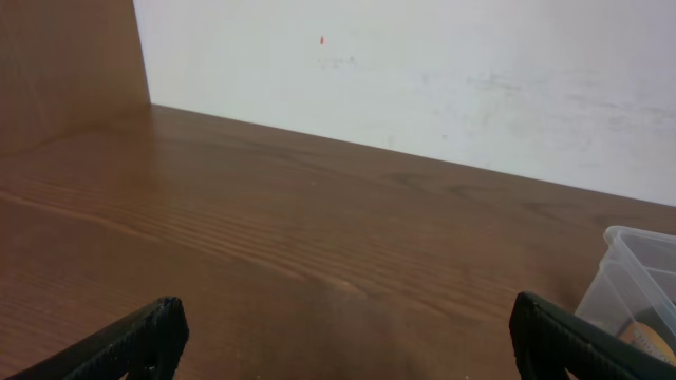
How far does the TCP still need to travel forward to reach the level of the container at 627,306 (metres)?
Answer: Around 0.107 m
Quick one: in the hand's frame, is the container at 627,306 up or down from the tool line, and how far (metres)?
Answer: 0.105 m down
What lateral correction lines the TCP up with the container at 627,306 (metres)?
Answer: 0.201 m right
